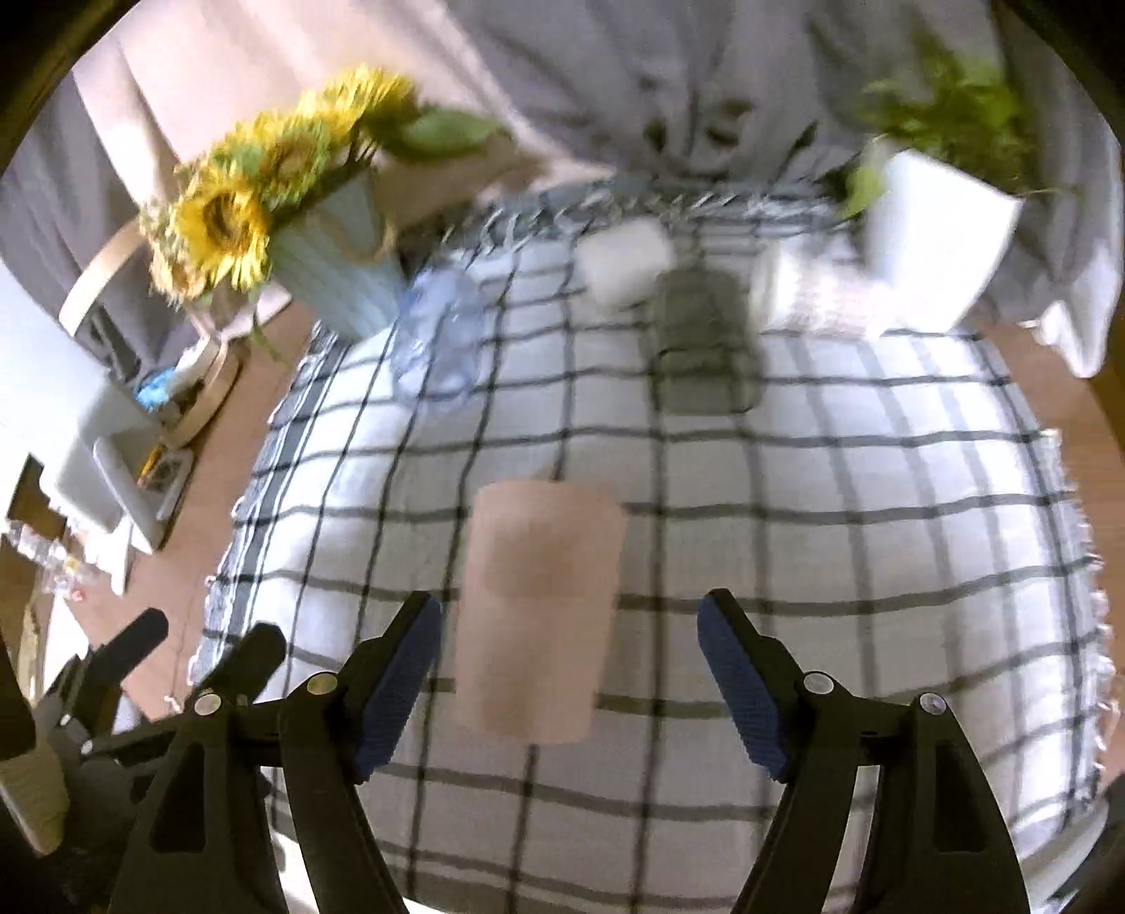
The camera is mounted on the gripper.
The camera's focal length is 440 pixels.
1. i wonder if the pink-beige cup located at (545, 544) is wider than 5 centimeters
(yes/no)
Yes
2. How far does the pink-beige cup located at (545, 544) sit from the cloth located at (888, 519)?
20.0 centimeters
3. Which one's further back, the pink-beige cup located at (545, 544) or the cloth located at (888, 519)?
The cloth
